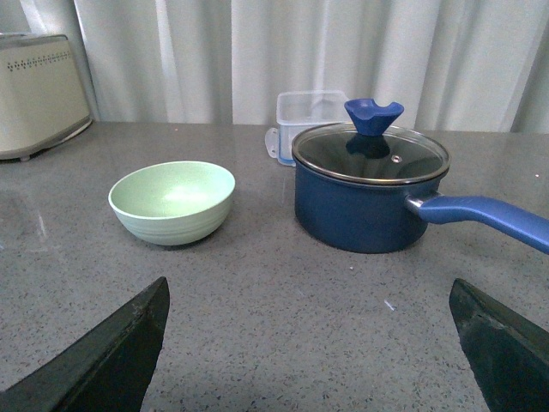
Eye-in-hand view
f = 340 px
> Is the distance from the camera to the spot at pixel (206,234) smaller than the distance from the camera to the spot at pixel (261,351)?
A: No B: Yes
A
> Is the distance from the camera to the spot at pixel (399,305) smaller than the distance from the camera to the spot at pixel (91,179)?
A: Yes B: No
A
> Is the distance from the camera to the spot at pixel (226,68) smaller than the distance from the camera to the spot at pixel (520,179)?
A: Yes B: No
B
